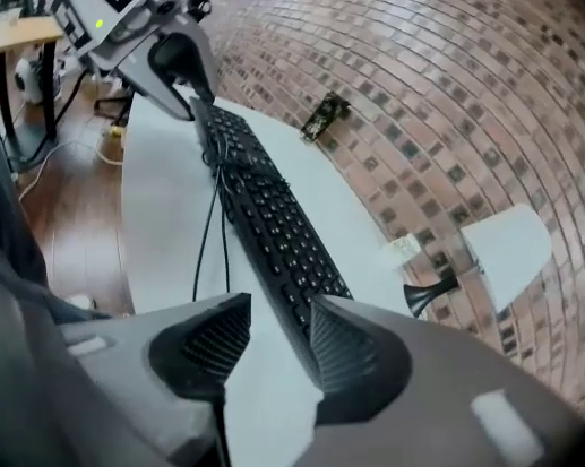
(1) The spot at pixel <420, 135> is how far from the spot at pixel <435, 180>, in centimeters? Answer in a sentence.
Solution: Measured point to point, the spot at pixel <435, 180> and the spot at pixel <420, 135> are 14.3 cm apart.
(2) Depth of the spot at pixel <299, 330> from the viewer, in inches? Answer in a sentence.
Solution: The camera is separated from the spot at pixel <299, 330> by 5.7 in.
